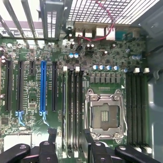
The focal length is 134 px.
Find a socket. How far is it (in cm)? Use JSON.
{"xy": [104, 115], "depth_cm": 25.1}
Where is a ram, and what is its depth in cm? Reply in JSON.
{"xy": [64, 102], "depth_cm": 24.8}
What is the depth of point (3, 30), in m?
0.217
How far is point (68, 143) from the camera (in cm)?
24.2
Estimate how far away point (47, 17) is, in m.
0.176
